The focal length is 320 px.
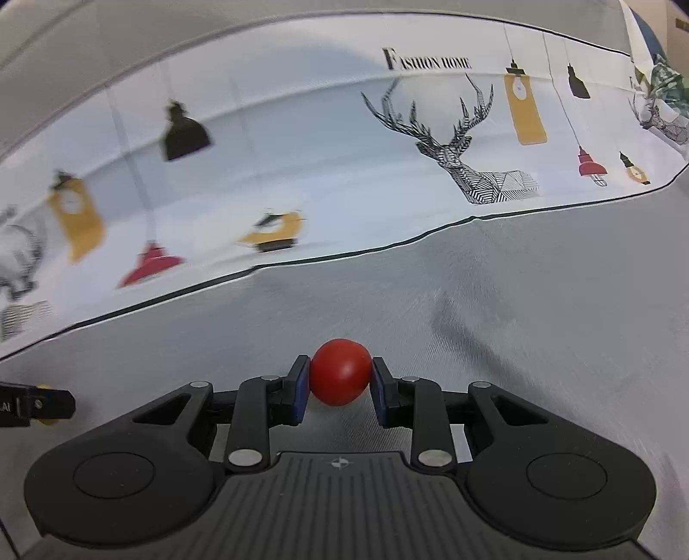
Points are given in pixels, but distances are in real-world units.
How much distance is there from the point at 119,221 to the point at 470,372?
38.5 centimetres

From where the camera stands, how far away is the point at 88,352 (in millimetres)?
219

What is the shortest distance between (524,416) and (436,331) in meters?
0.142

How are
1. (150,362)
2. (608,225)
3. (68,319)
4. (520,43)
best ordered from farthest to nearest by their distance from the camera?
(520,43), (608,225), (68,319), (150,362)

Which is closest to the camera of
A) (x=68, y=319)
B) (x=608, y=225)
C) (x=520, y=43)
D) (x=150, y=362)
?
(x=150, y=362)

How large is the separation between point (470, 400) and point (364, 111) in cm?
32.7

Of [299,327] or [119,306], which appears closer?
[299,327]

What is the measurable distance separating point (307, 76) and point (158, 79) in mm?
160

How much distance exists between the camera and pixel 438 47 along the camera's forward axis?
297mm

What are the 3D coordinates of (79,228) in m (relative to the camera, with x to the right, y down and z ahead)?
(-0.317, -0.074, 0.290)

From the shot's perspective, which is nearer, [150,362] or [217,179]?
[150,362]

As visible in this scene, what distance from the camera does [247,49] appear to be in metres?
0.254

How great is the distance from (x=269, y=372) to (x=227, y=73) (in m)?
0.291

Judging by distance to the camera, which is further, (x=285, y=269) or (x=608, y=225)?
(x=608, y=225)

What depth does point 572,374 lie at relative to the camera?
17.1 cm

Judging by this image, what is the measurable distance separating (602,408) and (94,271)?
1.578 feet

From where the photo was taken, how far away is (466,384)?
0.595 ft

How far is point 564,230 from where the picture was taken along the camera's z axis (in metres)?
0.280

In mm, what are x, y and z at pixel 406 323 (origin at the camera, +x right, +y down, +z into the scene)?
(45, 23, 219)

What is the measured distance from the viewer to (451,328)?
0.212 metres

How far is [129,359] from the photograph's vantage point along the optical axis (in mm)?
213

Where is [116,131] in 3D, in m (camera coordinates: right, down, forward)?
(-0.244, -0.172, 0.256)

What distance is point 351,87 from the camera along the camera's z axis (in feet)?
0.987
